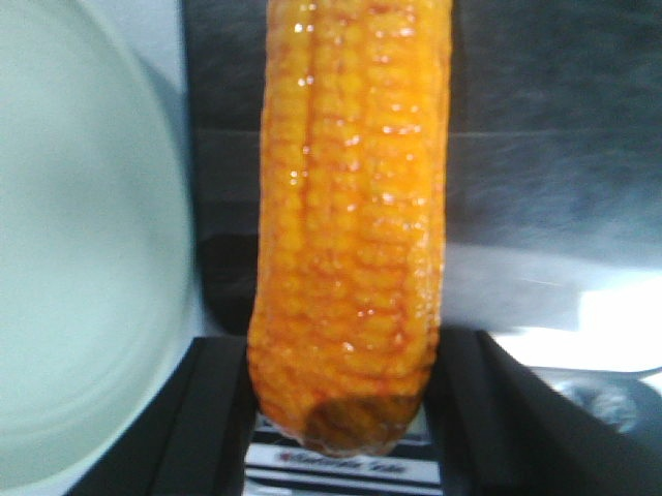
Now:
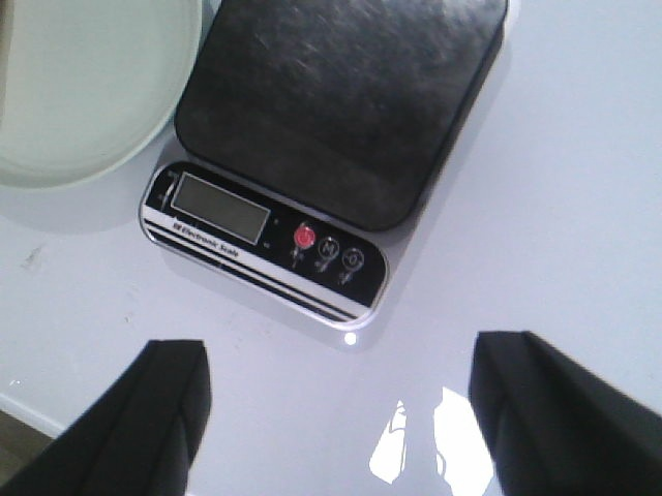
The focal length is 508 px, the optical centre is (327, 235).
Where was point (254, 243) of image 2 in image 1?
[418, 442]
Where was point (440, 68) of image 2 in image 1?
out of view
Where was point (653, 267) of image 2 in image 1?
out of view
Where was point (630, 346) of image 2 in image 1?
out of view
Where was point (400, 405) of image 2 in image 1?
out of view
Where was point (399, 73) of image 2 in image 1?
[595, 68]
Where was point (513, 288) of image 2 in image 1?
out of view
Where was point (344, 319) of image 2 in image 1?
out of view
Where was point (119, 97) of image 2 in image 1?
[90, 276]
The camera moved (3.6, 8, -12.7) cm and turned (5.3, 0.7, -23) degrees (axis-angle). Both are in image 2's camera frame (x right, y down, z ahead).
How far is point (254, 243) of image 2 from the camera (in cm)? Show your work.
Same point in image 1: (418, 442)
Lens distortion: small
With the camera's turn undone = (418, 442) rotated by (-5.3, -0.7, 23) degrees = (314, 517)
Disparity in y = 517 − 243 = 274 px
Pixels from centre = 517 − 235 = 282 px
Depth = (focal length × move down − pixels from centre × move ahead) / disparity = (508 × 8 − 282 × (-12.7)) / 274 = (4064 − (-3581.4)) / 274 = 7645.4 / 274 = 27.9 cm
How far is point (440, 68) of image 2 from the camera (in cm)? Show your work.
Same point in image 1: out of view, so can't triangulate
Estimated depth ≈ 25.2 cm
